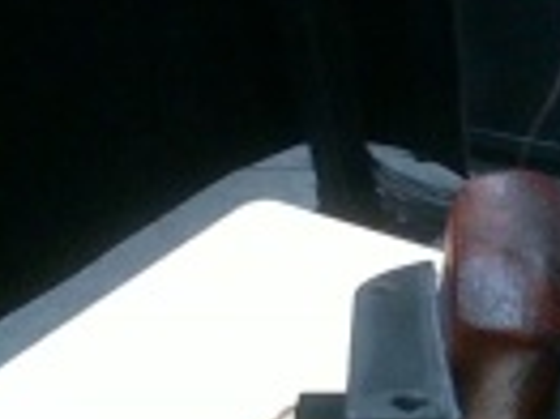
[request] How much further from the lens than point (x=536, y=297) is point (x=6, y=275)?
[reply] 132.6 cm.
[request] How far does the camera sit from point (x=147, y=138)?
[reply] 156.4 cm.
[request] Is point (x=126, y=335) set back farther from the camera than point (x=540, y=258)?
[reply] Yes.
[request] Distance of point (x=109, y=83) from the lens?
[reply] 148.5 cm.
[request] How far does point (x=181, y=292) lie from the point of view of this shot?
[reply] 74.2 cm.
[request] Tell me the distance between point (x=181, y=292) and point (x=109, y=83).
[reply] 80.6 cm.
